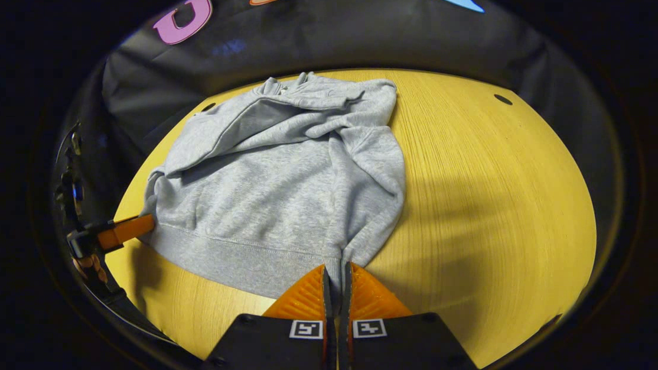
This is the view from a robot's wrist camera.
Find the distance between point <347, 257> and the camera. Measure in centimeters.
Around 14.8 centimeters.
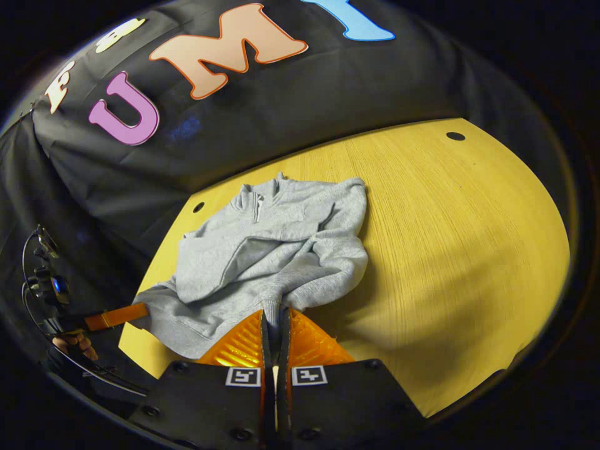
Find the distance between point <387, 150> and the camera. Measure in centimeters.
Around 44.7 centimeters.
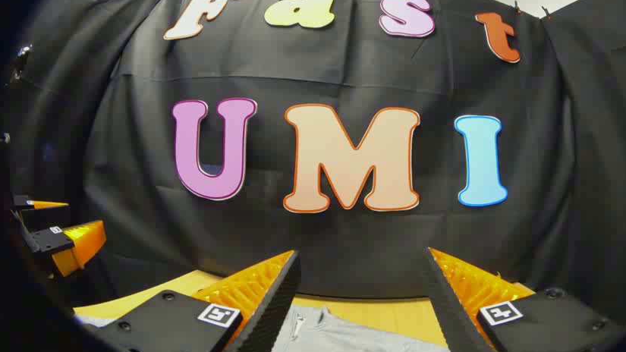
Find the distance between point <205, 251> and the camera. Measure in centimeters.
Around 73.7 centimeters.
